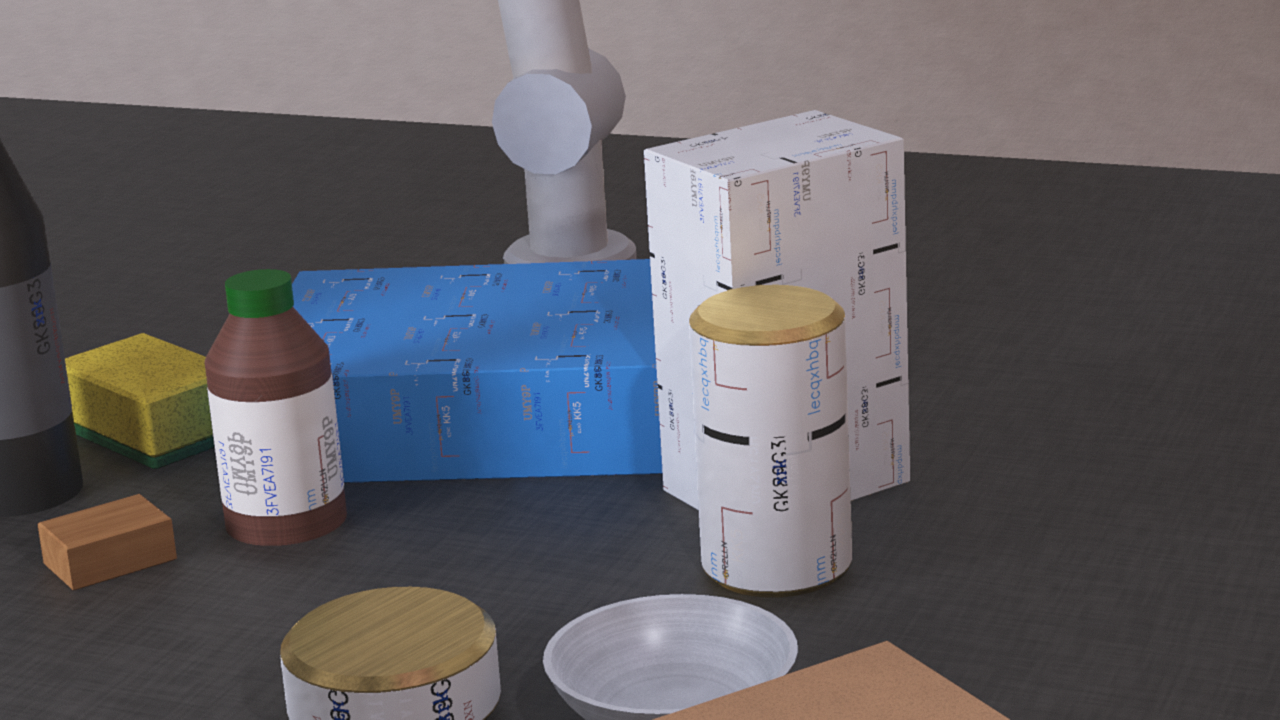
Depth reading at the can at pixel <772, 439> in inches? 40.5 inches
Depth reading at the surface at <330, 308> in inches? 50.2 inches
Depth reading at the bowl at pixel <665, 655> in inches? 39.2 inches
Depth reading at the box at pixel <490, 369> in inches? 46.4 inches
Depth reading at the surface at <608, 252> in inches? 55.2 inches
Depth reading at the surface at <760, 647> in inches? 38.5 inches
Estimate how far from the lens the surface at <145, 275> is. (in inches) 60.0 inches
